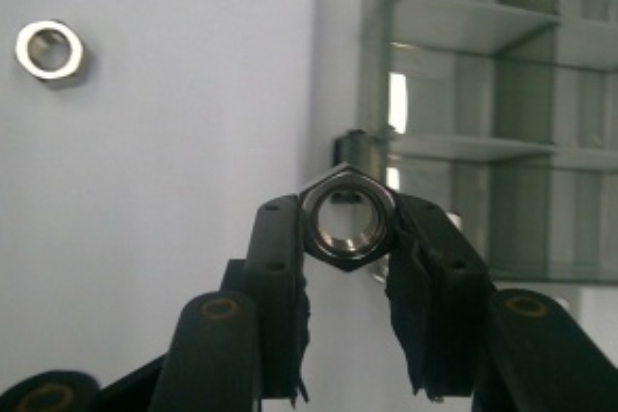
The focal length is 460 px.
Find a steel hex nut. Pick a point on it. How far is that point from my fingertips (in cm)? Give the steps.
Where the fingertips would meet: at (343, 230), depth ≈ 11.2 cm
Steel hex nut: at (342, 177), depth ≈ 9.6 cm
Forward = object depth - fingertip depth = 9.6 - 11.2 = -1.6 cm
Right of the fingertips ≈ -0.1 cm
Down from the fingertips ≈ -1.2 cm
Distance = √(forward² + right² + down²) = √((-1.6)² + (-0.1)² + (-1.2)²) = 2.0 cm
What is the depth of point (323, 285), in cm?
19.2
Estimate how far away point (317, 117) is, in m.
0.19
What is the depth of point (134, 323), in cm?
17.8
